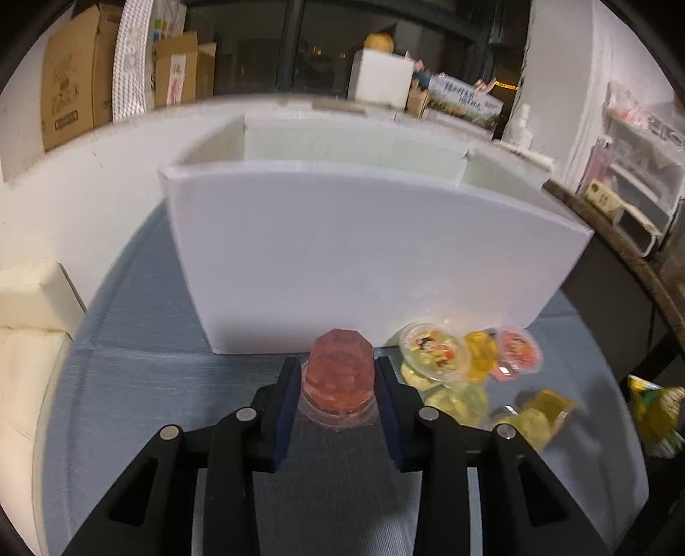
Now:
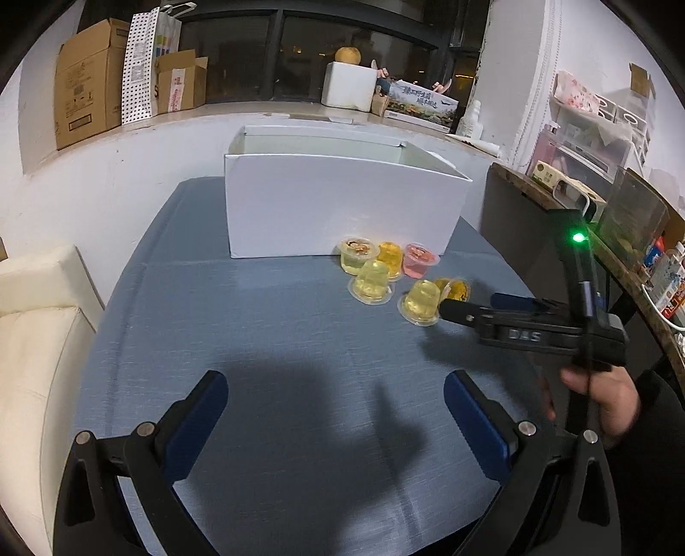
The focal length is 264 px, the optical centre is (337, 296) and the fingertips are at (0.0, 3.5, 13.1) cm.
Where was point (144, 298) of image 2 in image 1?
[87, 422]
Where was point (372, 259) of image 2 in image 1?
[463, 380]
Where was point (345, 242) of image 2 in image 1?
[414, 341]
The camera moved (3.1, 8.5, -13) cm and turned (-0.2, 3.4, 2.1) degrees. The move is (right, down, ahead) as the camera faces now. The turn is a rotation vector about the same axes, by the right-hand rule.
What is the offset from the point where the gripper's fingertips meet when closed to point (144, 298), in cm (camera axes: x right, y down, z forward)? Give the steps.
In image 1: (87, 422)
Lens distortion: too large to triangulate
Depth by eye ≈ 21.8 cm
Right of the camera ≈ -19.8 cm
Down from the camera ≈ 0.2 cm
Offset = (right, down, depth) − fingertips = (-19.8, 0.2, 21.8) − (0.0, 3.5, 13.1) = (-19.8, -3.3, 8.7) cm
Would closing now pinch that exact spot? no
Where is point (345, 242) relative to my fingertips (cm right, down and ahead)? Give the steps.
In image 1: (414, 341)
Lens distortion: small
Without the rotation = (414, 341) rotated by (0.2, -3.4, -2.1) degrees = (399, 337)
Parallax in y = 337 − 242 = 95 px
Pixels from centre = 337 − 296 = 41 px
Depth = (focal length × move down − pixels from centre × move ahead) ÷ parallax = (264 × 8.5 − 41 × (-13)) ÷ 95 = (2244 − (-533)) ÷ 95 = 2777 ÷ 95 = 29.2 cm
Right of the camera = (x − centre x) × depth ÷ focal length = (345 − 337) × 29.2 ÷ 264 = 0.9 cm
Down from the camera = (y − centre y) × depth ÷ focal length = (242 − 296) × 29.2 ÷ 264 = -6.0 cm
Offset = (right, down, depth) − fingertips = (0.9, -6.0, 29.2) − (0.0, 3.5, 13.1) = (0.9, -9.5, 16.1) cm
Would closing now pinch that exact spot? no
